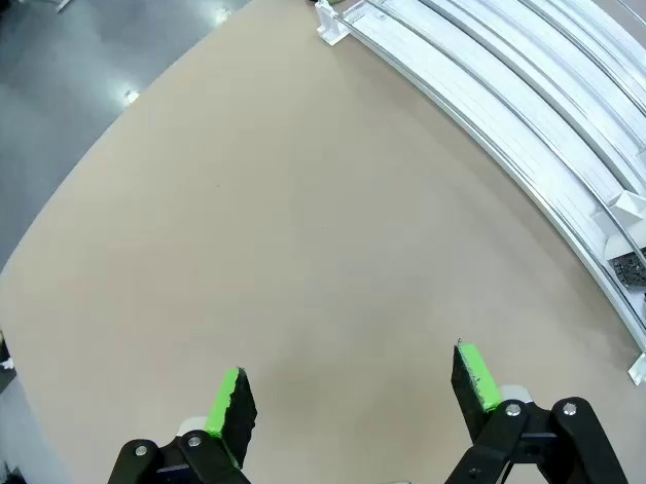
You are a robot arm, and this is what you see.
Input: Which one's further back, the surface at (12, 215) or the surface at (363, 20)?
Output: The surface at (12, 215)
Input: Please tell me whether the surface at (30, 435) or the surface at (514, 164) is farther from the camera.
Output: The surface at (30, 435)
Input: How much distance separates the camera from the surface at (541, 329) (inches)? No need to be exact. Spell it out.
Output: Nine inches
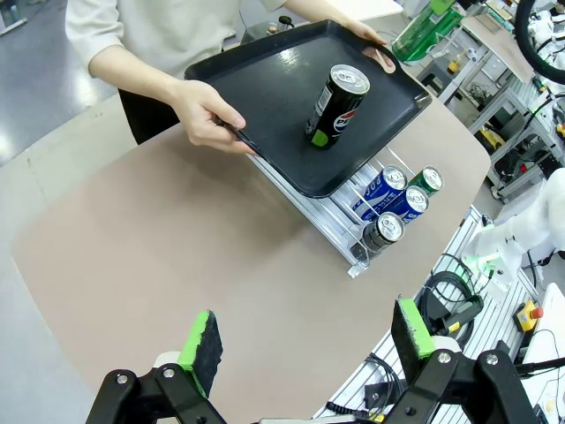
Input: Which one's further back, the surface at (396, 232) or the surface at (187, 142)?
Output: The surface at (187, 142)
Input: Please tell me whether the surface at (462, 337) or the surface at (303, 41) is farther from the camera.
Output: The surface at (462, 337)
Input: How much distance separates the camera from the surface at (71, 141) (inches)? No need to be exact. Spell it out.
Output: Fifty-seven inches
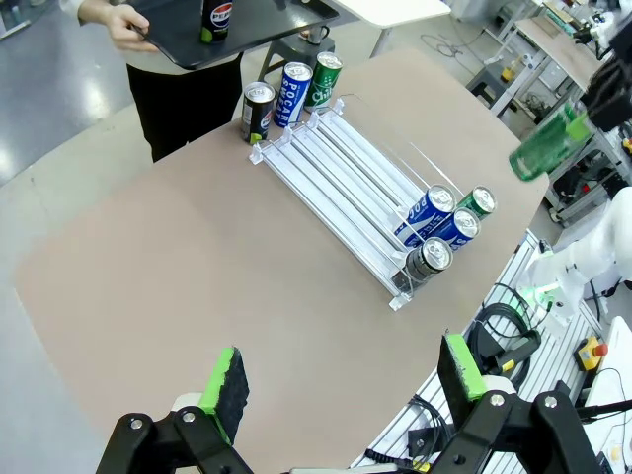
Input: Which one's further back, the surface at (476, 42) or the surface at (203, 370)?
Output: The surface at (476, 42)
Input: Please tell me whether the surface at (370, 60) or the surface at (38, 355) is farther from the camera.
Output: The surface at (38, 355)
Input: How much distance separates the camera from the surface at (71, 304) (inches)? No need to be exact. Spell it out.
Output: Eighteen inches
